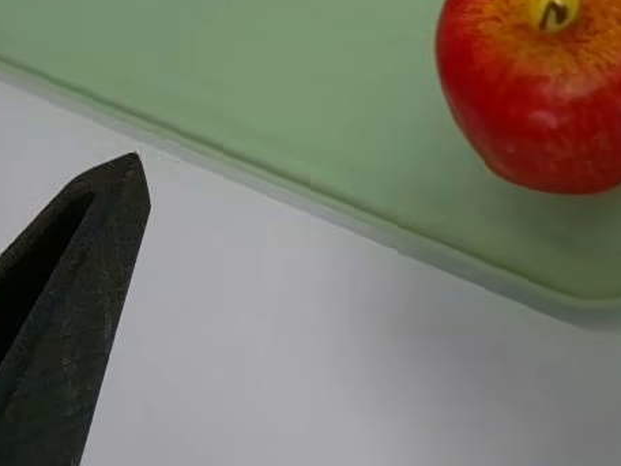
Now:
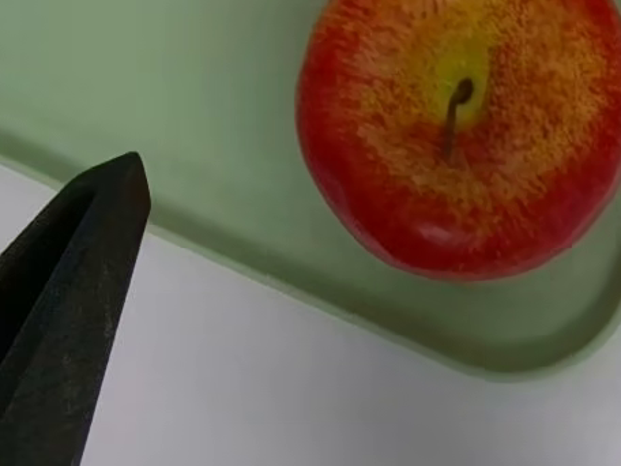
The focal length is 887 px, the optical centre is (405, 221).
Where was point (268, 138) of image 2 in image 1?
[410, 134]
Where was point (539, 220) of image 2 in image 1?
[614, 82]
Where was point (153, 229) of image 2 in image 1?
[308, 205]
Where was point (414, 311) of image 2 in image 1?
[518, 265]
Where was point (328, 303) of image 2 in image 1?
[445, 260]
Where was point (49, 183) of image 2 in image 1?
[233, 171]
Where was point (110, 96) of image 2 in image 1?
[291, 110]
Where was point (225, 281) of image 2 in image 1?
[361, 248]
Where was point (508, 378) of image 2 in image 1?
[598, 322]
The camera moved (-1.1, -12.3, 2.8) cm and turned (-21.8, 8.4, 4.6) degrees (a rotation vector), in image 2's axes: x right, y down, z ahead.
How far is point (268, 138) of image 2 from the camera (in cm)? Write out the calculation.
Same point in image 1: (410, 134)
Lens distortion: small
With the camera's turn undone = (410, 134) rotated by (21.8, -8.4, -4.6) degrees = (247, -237)
Disparity in y = -237 − 138 = -375 px
Pixels from centre = -237 − 221 = -458 px
Depth = (focal length × move down − pixels from centre × move ahead) / disparity = (887 × (-12.3) − (-458) × 2.8) / (-375) = (-10910.1 − (-1282.4)) / (-375) = -9627.7 / (-375) = 25.7 cm
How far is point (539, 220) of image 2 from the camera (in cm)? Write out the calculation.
Same point in image 1: (614, 82)
Lens distortion: small
With the camera's turn undone = (614, 82) rotated by (21.8, -8.4, -4.6) degrees = (472, -311)
Disparity in y = -311 − 220 = -531 px
Pixels from centre = -311 − 221 = -532 px
Depth = (focal length × move down − pixels from centre × move ahead) / disparity = (887 × (-12.3) − (-532) × 2.8) / (-531) = (-10910.1 − (-1489.6)) / (-531) = -9420.5 / (-531) = 17.7 cm
